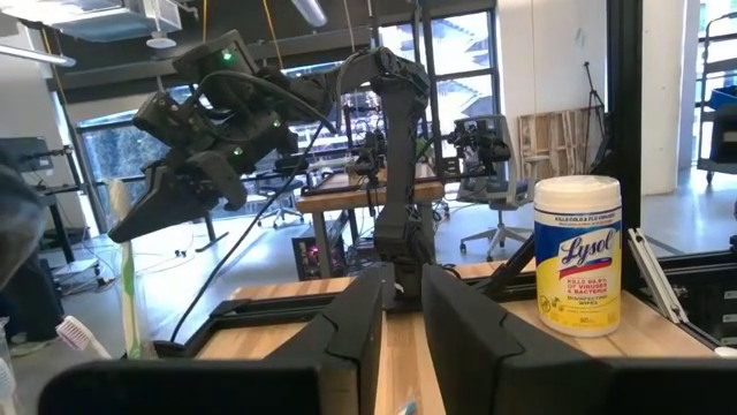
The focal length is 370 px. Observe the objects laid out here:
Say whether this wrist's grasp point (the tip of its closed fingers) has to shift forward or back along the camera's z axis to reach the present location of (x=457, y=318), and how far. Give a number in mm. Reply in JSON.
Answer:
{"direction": "back", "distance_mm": 35}

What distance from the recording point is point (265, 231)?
491.2cm

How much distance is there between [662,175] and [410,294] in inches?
178.25

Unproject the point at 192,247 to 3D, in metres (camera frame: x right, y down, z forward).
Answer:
(-2.093, 0.425, 4.368)

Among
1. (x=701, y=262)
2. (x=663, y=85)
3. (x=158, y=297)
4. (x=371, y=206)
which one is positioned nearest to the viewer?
(x=701, y=262)

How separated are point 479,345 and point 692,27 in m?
5.239

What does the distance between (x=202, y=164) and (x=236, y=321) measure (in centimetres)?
45.7

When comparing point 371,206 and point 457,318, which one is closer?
point 457,318

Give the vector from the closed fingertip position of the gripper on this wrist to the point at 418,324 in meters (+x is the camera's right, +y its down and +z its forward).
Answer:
(0.068, 0.166, 0.500)

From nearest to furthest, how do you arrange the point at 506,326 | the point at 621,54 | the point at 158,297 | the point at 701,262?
1. the point at 506,326
2. the point at 621,54
3. the point at 701,262
4. the point at 158,297

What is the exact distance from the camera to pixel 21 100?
3994 mm

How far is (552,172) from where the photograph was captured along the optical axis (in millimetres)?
4863

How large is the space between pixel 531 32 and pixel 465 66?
2.868 ft

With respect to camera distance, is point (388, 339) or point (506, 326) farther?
point (388, 339)

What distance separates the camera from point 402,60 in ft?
2.014

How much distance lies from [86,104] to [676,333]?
593.8 cm

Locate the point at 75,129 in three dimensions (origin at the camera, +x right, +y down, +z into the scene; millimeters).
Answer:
(-3749, -1032, 4677)

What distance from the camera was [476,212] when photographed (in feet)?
13.516

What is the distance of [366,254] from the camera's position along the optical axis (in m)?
2.784

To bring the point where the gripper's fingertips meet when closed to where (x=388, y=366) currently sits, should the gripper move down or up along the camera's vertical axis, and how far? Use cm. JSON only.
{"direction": "down", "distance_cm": 19.6}

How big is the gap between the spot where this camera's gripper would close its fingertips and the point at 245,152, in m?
0.334

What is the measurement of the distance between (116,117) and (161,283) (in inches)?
99.49

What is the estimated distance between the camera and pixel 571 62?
4.561 meters

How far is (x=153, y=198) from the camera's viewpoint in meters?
0.346

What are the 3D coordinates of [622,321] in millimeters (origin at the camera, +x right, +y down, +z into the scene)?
(368, 161, 540)

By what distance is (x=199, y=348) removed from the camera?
620mm

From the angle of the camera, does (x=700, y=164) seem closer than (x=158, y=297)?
No
